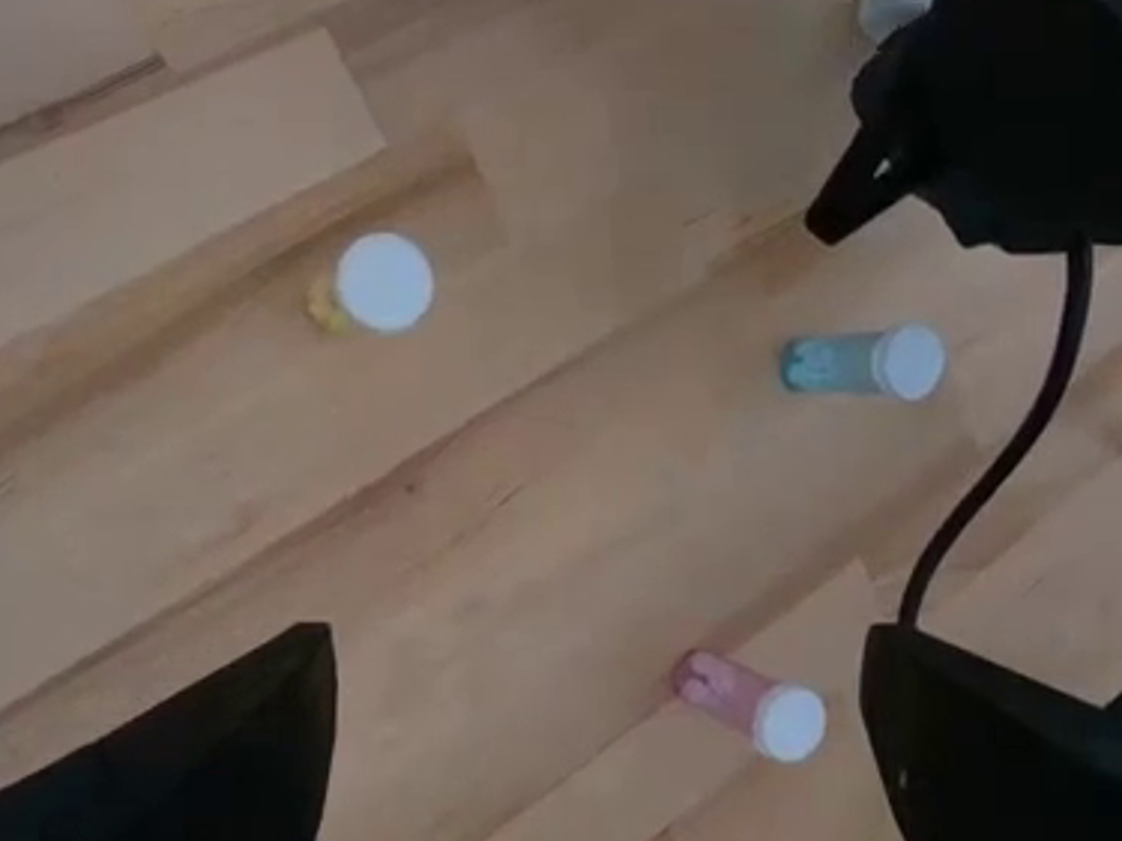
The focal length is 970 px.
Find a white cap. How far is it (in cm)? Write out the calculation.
Pixel: (387, 285)
Edges: (336, 284), (432, 284)
Apparent size = 432 - 336 = 96 px
Real size ~ 2.6 cm
Depth = focal length * real size / apparent size = 970 * 2.6 / 96 = 26.3 cm
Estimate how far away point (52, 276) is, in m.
0.285
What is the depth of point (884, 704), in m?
0.102
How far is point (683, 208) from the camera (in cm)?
36.4
